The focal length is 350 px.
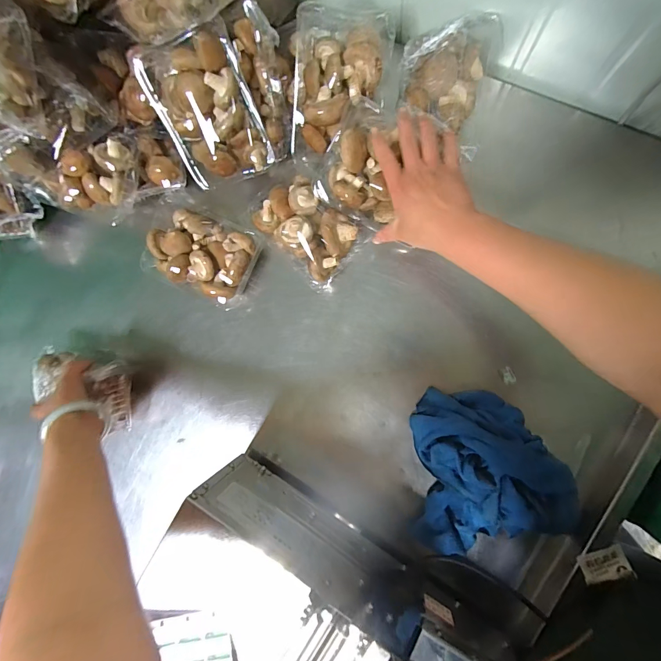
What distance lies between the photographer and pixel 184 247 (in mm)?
503

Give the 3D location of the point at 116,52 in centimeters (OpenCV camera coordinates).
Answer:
(-28.9, -37.5, 46.8)

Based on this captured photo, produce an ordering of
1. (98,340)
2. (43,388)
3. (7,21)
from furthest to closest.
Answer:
1. (98,340)
2. (43,388)
3. (7,21)

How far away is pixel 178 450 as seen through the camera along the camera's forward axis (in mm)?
562

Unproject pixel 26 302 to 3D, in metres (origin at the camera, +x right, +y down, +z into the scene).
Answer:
(-0.603, -0.056, 0.688)

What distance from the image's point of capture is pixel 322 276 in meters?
0.491

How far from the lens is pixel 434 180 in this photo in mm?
379

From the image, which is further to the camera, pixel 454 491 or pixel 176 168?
pixel 176 168

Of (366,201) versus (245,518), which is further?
(366,201)

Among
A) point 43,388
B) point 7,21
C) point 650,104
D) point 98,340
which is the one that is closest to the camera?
point 7,21

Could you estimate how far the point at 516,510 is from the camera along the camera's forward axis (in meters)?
0.453

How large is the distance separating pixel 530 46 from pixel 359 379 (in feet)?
1.621

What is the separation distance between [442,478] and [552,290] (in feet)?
0.986

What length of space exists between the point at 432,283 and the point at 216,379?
1.206 feet

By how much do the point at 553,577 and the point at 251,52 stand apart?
0.777 meters

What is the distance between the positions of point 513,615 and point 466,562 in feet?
0.289

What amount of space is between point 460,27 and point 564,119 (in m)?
0.197

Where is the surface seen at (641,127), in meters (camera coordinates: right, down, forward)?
(0.422, -0.275, 0.470)

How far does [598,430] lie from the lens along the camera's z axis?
454 mm

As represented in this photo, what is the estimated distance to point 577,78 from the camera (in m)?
0.449

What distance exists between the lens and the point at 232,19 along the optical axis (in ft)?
1.327

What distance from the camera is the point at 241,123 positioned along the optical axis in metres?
0.441

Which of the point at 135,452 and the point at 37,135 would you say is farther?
the point at 135,452
